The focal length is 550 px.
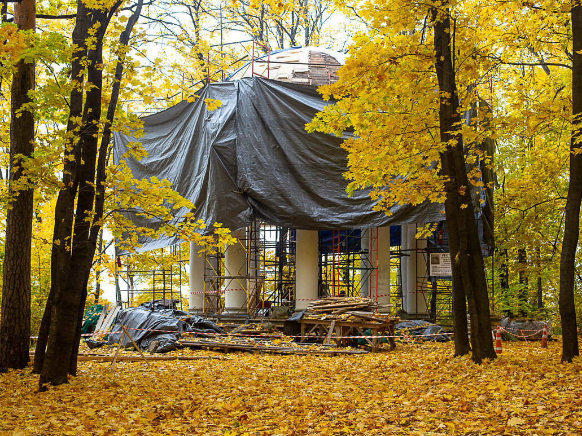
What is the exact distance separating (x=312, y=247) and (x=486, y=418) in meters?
13.7

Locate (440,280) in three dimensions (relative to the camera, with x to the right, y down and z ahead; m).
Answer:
(6.82, 2.87, 24.89)

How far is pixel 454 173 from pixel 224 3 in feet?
52.5

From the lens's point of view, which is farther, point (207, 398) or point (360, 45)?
point (360, 45)

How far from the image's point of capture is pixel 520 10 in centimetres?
907

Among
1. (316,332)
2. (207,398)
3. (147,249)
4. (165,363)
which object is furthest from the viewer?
(147,249)

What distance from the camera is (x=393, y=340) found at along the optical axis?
46.1 ft

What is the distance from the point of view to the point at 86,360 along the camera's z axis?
480 inches

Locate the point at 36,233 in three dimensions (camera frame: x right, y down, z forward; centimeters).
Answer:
(-1101, 66, 2374)

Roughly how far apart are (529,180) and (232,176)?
906cm

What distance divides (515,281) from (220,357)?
16.8 meters

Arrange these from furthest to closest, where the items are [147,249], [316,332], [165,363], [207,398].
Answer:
1. [147,249]
2. [316,332]
3. [165,363]
4. [207,398]

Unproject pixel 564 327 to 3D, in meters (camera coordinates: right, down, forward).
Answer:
(4.37, 1.76, 8.68)

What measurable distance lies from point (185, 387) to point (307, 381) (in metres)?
2.01

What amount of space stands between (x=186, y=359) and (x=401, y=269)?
14223mm

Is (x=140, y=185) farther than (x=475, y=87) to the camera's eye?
No

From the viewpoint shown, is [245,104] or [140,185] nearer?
[140,185]

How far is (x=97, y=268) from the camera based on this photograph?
25.3 metres

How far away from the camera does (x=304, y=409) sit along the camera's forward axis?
6679 mm

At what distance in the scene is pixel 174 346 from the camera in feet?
45.6

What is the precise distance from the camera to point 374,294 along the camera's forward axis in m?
20.7

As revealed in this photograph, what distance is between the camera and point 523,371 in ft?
27.3

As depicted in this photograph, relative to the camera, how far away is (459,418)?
5707mm
